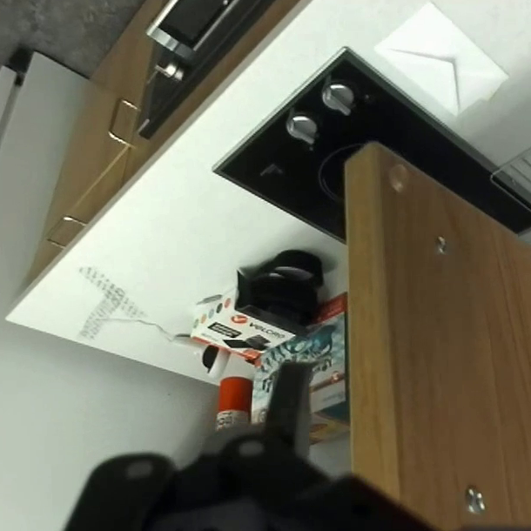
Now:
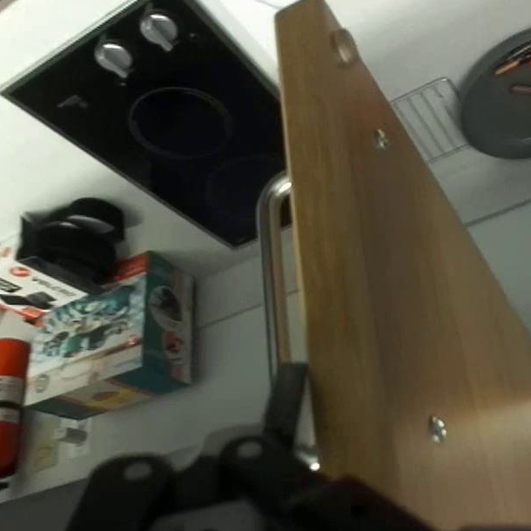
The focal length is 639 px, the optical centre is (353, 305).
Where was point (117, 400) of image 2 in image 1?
[327, 432]
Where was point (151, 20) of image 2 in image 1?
[330, 90]
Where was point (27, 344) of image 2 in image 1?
[249, 381]
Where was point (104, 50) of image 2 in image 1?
[293, 122]
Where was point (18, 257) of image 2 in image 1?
[237, 306]
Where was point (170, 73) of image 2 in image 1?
[353, 125]
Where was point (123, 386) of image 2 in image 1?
[330, 418]
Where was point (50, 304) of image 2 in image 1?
[265, 345]
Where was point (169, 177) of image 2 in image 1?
hidden
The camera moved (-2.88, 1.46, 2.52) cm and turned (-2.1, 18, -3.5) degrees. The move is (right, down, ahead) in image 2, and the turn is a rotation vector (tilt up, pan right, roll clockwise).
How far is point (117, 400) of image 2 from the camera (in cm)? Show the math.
Same point in image 1: (327, 432)
Lens distortion: small
Without the rotation = (327, 432) rotated by (2.1, -18, 3.5) degrees = (110, 407)
Disparity in x = 110 - 117 = -7 px, too small to triangulate
Depth ≈ 116.6 cm
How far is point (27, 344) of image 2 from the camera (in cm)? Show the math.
Same point in image 1: (249, 381)
Lens distortion: small
Without the rotation = (249, 381) rotated by (2.1, -18, 3.5) degrees = (20, 350)
Disparity in x = 20 - 27 = -7 px, too small to triangulate
Depth ≈ 128.5 cm
